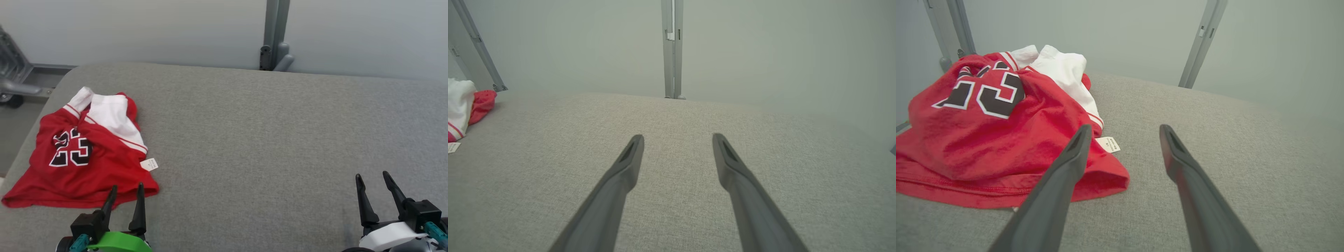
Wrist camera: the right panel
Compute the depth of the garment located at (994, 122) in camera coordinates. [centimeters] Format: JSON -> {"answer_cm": 16.5}
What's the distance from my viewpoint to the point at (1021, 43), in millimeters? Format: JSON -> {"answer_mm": 624}
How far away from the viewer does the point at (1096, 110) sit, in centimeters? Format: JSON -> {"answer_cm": 25.2}
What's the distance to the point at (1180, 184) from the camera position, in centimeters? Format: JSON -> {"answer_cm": 7.9}
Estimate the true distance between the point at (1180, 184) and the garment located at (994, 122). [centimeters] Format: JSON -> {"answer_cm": 17.7}
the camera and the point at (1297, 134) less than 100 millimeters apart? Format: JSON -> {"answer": false}
